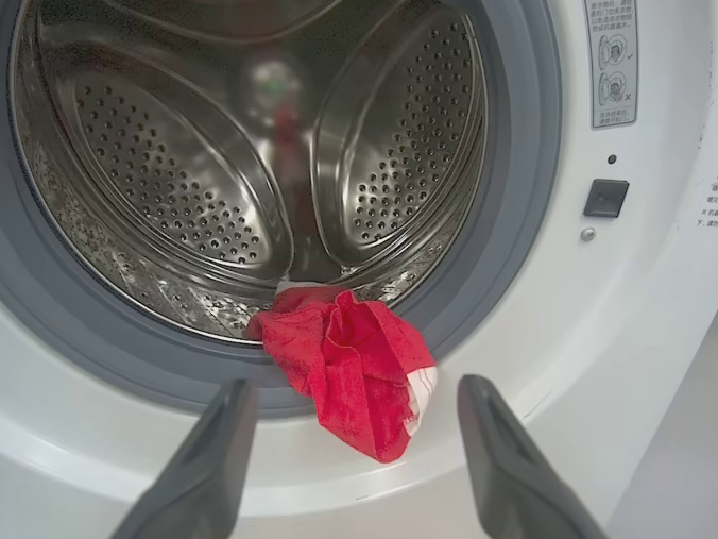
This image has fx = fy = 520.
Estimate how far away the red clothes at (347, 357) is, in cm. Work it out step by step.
Physical size ≈ 7.2 cm
Edge pixels: (314, 403), (385, 307)
Size in the image = sqrt((385 - 314)^2 + (403 - 307)^2) = 119 px
Distance from the camera = focal length * physical size / size in the image = 520 * 7.2 / 119 = 31.5 cm
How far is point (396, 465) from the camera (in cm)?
37.7
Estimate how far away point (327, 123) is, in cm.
57.9
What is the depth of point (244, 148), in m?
0.602
